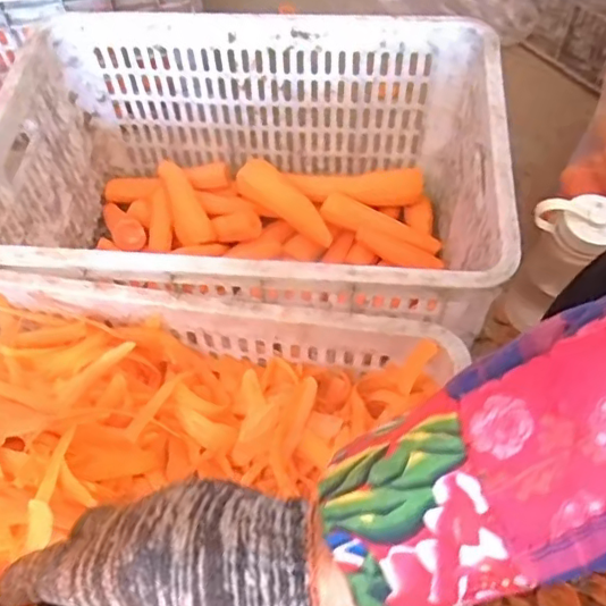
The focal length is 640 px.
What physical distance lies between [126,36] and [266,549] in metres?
0.671

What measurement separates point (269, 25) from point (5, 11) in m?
0.359

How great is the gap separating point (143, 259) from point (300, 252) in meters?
0.322

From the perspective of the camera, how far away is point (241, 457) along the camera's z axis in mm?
581

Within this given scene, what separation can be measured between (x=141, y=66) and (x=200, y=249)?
0.765ft

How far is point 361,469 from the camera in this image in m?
0.256

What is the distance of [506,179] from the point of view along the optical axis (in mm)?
585

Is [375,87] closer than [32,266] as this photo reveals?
No

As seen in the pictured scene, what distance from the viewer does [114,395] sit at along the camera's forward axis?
537mm

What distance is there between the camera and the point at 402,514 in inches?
9.41

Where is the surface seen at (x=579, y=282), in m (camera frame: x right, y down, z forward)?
(0.181, -0.014, 0.436)

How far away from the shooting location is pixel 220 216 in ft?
2.855

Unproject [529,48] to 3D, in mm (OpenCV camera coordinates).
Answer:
(374, -421, 1103)

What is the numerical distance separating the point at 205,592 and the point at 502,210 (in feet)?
1.433

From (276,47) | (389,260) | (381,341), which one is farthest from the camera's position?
(389,260)

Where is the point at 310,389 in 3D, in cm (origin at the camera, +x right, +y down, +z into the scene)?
(0.6, 7.7, 56.9)

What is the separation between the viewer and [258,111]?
2.707ft

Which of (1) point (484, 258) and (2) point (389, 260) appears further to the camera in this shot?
(2) point (389, 260)

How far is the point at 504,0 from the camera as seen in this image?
1.077m

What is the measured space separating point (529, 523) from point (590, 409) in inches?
1.83

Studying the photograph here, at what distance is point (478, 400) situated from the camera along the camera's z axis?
0.827 feet

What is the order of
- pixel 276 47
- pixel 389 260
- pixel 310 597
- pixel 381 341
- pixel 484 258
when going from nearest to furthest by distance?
pixel 310 597
pixel 381 341
pixel 484 258
pixel 276 47
pixel 389 260

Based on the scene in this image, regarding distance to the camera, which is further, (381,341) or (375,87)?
(375,87)
